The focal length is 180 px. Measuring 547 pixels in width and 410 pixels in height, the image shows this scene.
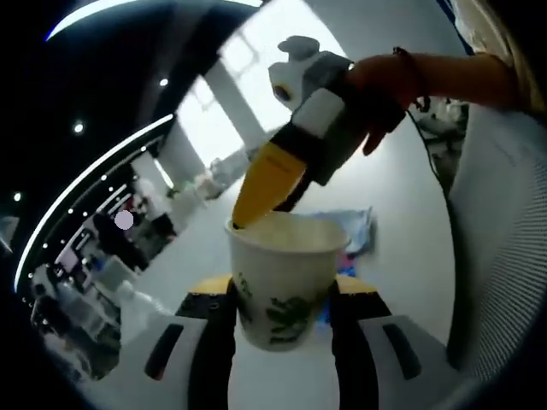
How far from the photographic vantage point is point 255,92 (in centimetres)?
245.0

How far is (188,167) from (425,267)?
218.97 inches

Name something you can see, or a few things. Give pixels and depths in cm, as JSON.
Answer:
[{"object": "bag", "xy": [355, 226], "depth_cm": 31.1}, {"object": "white paper cup", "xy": [282, 282], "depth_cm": 8.0}]

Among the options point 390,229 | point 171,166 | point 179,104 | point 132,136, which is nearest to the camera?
point 390,229

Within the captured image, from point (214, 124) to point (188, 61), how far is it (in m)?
1.463

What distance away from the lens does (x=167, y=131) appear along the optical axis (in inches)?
169.94

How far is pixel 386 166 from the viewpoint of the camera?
0.430 m

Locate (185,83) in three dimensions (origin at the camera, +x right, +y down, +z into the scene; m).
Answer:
(-2.045, -2.536, 2.921)

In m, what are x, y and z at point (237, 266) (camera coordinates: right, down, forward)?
(-0.023, 0.035, 0.090)

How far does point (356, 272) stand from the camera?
24.1 centimetres

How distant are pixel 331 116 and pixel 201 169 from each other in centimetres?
496.3

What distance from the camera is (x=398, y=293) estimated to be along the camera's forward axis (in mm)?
173

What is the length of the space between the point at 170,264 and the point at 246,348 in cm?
61.1

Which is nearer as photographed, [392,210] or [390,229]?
[390,229]

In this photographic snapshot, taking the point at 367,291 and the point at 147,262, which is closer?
the point at 367,291

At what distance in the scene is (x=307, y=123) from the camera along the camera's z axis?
4.18 inches

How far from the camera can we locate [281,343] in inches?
3.56

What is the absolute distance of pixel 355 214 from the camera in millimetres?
333
